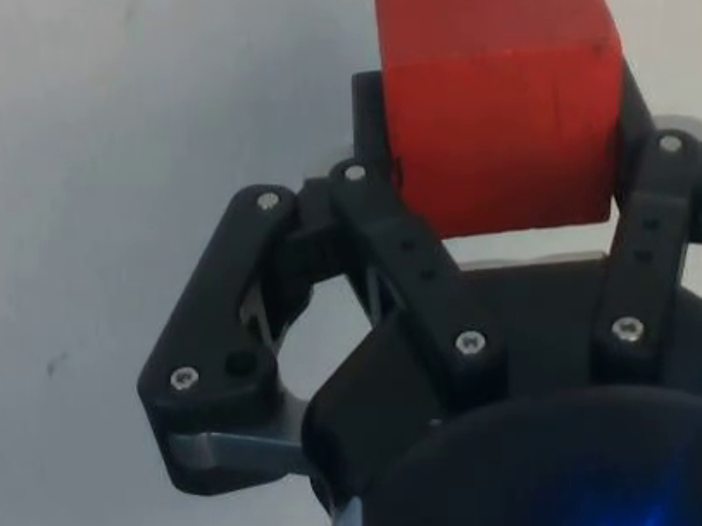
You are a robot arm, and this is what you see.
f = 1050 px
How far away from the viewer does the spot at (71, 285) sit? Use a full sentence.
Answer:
The z-distance from the camera to the spot at (71, 285) is 0.447 m.
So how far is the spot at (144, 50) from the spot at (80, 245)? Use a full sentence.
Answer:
The estimated distance from the spot at (80, 245) to the spot at (144, 50) is 0.092 m.
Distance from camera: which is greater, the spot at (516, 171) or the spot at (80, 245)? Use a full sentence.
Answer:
As for the spot at (516, 171) and the spot at (80, 245), the farther away is the spot at (80, 245).
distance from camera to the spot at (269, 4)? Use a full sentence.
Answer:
In this image, the depth of the spot at (269, 4) is roughly 0.381 m.
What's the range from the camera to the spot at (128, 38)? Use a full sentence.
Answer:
The range from the camera to the spot at (128, 38) is 0.386 m.
